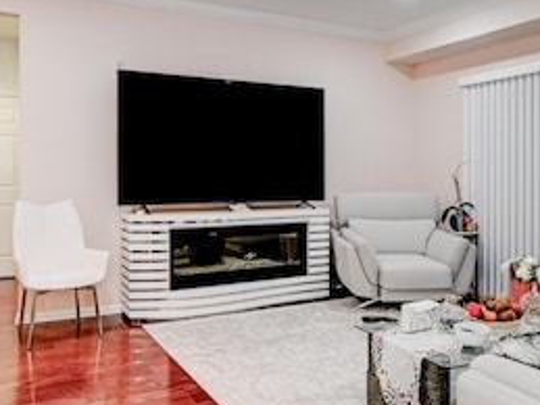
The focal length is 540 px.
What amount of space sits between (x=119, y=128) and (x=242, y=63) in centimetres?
132

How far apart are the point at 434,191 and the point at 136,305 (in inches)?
127

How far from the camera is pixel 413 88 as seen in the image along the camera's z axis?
232 inches

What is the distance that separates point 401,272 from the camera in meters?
4.40

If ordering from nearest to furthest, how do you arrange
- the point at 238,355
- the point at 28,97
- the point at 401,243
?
the point at 238,355 < the point at 28,97 < the point at 401,243

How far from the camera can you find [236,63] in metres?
4.98

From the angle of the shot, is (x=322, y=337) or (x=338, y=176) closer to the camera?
(x=322, y=337)

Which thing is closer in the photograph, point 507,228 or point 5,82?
point 507,228

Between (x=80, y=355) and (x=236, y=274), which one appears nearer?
(x=80, y=355)

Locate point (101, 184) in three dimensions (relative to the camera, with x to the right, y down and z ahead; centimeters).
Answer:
(-137, -16, 454)

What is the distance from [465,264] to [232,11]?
305cm

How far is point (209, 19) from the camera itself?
191 inches

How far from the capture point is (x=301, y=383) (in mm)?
3068

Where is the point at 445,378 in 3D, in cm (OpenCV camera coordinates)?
(73, 73, 226)

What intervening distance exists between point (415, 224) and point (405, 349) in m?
2.82

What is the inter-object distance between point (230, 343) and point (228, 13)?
9.46ft

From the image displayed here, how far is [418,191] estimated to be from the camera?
587 centimetres

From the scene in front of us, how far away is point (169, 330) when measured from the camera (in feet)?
13.5

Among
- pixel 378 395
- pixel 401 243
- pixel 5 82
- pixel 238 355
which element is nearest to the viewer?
pixel 378 395

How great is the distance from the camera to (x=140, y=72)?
14.9 ft

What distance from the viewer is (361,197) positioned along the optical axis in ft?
17.1

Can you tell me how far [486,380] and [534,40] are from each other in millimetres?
3804

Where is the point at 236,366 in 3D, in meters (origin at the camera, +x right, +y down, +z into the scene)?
(-0.19, 0.98, 3.36)
